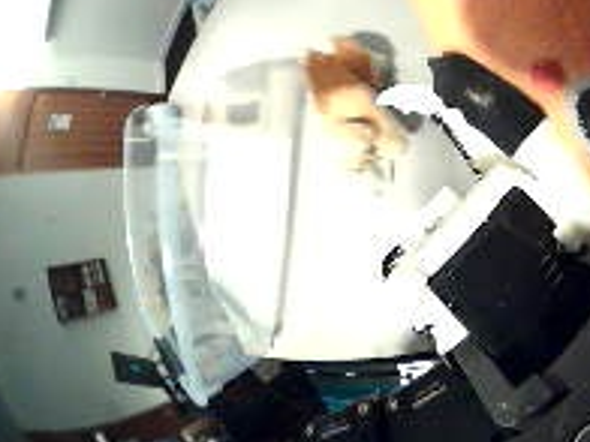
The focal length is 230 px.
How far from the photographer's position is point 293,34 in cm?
26.9

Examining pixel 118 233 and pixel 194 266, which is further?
pixel 118 233

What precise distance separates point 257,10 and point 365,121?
0.368m

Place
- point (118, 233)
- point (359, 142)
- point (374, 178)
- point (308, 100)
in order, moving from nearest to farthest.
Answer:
1. point (359, 142)
2. point (374, 178)
3. point (308, 100)
4. point (118, 233)

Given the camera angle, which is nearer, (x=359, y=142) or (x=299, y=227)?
(x=359, y=142)

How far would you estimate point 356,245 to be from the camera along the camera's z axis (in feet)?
0.884

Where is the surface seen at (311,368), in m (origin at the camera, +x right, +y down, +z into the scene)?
(0.030, 0.326, 0.461)

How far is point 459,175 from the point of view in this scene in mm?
175

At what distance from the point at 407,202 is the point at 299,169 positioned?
0.509ft

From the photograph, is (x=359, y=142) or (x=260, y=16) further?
(x=260, y=16)

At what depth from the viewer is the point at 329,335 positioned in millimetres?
334

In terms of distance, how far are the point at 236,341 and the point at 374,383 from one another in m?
0.245

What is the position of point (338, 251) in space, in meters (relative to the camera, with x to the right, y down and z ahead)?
(0.055, 0.040, 0.291)

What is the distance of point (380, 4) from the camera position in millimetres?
175

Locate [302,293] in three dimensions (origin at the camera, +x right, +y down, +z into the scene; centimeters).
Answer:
(1.1, 11.4, 35.6)

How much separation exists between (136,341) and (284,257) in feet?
8.524

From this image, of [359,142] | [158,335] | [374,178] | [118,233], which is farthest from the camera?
[118,233]

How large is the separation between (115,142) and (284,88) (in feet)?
10.558

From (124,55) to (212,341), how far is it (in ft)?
15.501

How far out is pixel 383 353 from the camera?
272 mm

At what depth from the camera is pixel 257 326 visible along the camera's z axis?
1.226ft

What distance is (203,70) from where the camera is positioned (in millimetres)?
473

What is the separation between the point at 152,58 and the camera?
3.094 metres
